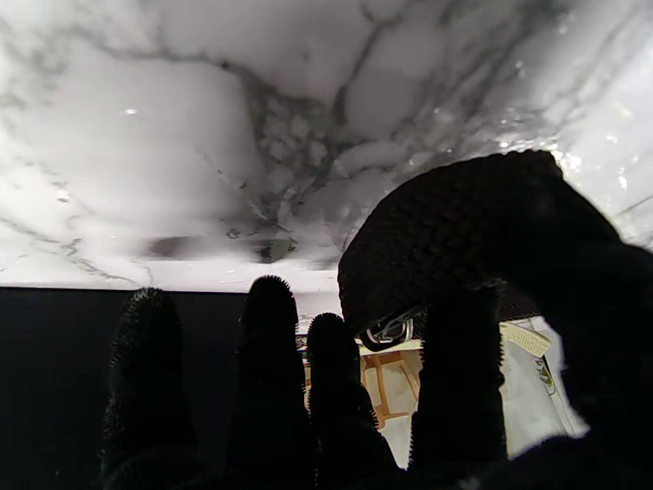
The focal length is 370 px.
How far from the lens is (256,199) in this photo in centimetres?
11.9

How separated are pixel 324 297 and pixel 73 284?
5.18 inches

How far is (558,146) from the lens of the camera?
11.9 centimetres

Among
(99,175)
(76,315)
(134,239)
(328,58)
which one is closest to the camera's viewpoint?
(328,58)

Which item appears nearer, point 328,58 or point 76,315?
point 328,58

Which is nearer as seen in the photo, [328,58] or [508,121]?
[328,58]

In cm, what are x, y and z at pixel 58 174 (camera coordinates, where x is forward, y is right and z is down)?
(9.4, -6.5, -1.7)

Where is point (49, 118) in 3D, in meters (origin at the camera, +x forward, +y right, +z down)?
(0.079, -0.056, -0.026)

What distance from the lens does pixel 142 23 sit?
6.4 cm

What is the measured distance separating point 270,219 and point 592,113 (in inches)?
4.21

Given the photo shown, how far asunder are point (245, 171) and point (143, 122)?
2.8cm

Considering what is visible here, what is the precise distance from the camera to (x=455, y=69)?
8.3 centimetres

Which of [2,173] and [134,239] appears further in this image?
[134,239]

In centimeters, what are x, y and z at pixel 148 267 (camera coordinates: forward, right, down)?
(15.2, -7.0, 0.9)

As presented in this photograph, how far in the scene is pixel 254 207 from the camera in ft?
0.41

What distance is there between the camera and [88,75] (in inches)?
2.80

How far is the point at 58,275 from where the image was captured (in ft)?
0.47

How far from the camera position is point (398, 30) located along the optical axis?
0.07m

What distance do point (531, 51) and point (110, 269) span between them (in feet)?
0.51

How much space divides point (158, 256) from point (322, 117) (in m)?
0.09

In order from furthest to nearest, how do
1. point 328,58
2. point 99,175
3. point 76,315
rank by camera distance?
point 76,315 → point 99,175 → point 328,58

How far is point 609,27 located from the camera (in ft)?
0.26
